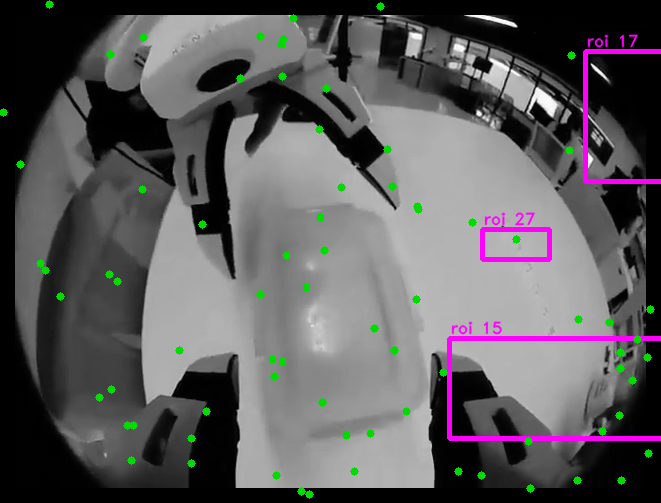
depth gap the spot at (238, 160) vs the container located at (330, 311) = 129 millimeters.
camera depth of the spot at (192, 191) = 117 millimeters.
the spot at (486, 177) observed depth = 357 millimeters.
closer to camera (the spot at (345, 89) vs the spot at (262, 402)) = The spot at (345, 89).
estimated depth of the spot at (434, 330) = 201 millimeters.
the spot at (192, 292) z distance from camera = 213 millimeters.
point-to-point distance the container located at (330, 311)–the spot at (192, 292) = 171 millimeters.
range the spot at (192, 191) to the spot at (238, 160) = 277 millimeters.
